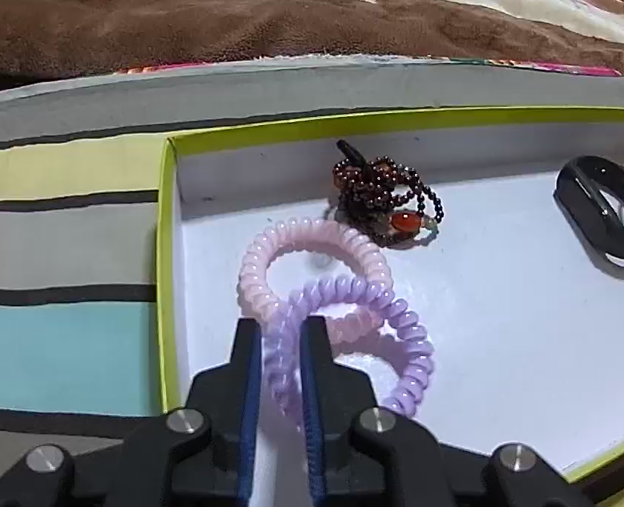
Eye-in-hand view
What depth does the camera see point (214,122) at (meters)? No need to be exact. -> Point (214,122) has a depth from the camera of 0.22m.
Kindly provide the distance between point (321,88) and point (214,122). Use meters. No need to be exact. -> Between point (321,88) and point (214,122), the distance is 0.07m.
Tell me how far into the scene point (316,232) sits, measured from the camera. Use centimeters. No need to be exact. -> From where the picture was taken, point (316,232) is about 17cm away.
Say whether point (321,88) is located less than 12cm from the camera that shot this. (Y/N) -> N
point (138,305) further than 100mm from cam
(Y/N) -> Y
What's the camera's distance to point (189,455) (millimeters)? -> The depth of point (189,455) is 74mm.
